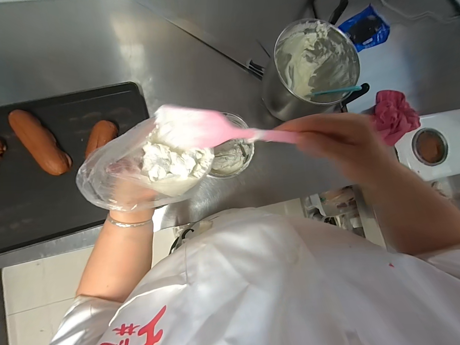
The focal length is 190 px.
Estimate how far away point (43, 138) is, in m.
0.511
